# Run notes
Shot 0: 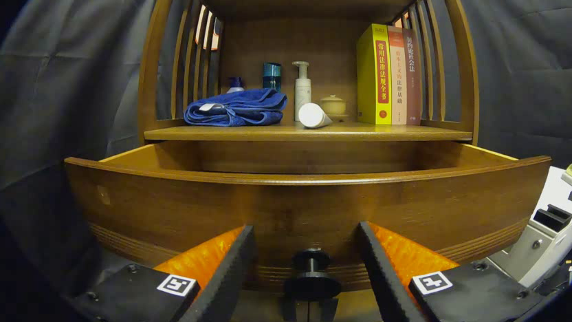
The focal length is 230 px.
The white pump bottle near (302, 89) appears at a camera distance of 59.0 cm.
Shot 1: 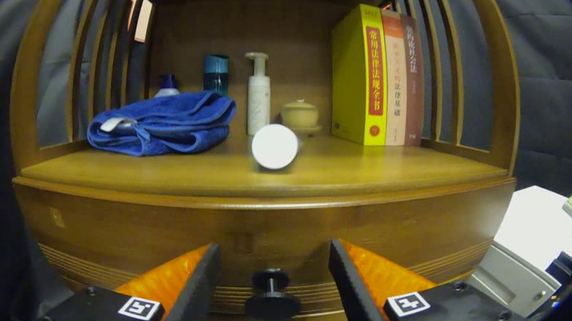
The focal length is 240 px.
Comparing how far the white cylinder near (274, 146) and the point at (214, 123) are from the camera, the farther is the point at (214, 123).
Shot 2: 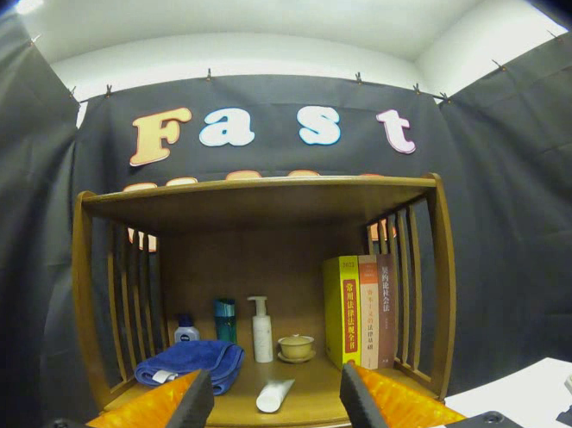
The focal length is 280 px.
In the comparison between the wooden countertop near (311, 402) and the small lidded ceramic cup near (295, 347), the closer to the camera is the wooden countertop.
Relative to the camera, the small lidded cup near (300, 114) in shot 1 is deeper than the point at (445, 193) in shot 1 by 27.1 cm.
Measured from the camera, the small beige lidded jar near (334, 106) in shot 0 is 55.5 cm away.
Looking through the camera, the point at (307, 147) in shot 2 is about 146.7 cm away.
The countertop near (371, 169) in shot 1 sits 21.0 cm from the camera.
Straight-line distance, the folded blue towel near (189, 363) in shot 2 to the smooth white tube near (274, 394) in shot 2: 17.0 cm.
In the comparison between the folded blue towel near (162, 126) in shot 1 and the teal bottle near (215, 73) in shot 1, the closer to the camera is the folded blue towel.
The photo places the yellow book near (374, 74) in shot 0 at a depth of 44.3 cm.
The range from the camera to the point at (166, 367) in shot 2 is 41.1 cm.
